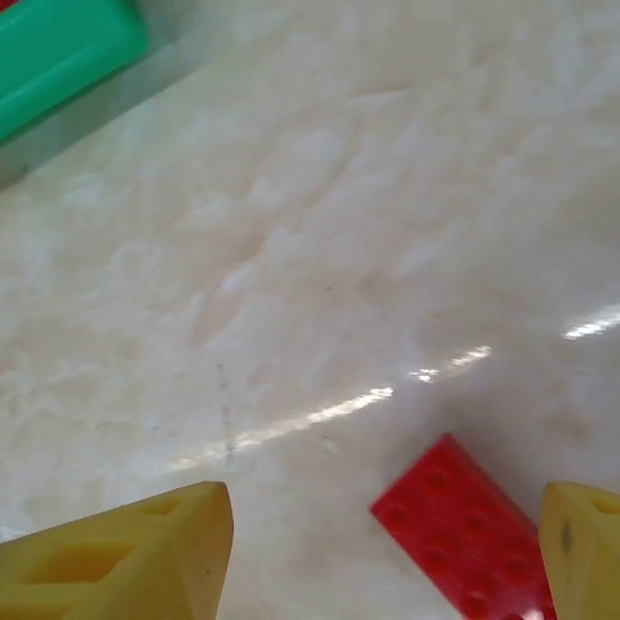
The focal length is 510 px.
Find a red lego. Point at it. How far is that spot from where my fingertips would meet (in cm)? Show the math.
Where the fingertips would meet: pixel (385, 507), depth: about 9.3 cm
Red lego: pixel (464, 532), depth: about 15.5 cm
Forward = object depth - fingertip depth = 15.5 - 9.3 = 6.2 cm
Right of the fingertips: about 2.4 cm
Down from the fingertips: about 3.1 cm
Distance = sqrt(forward^2 + right^2 + down^2) = sqrt(6.2^2 + 2.4^2 + 3.1^2) = 7.3 cm
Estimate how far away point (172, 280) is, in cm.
20.0
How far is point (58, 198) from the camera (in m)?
0.21
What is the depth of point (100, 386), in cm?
20.6
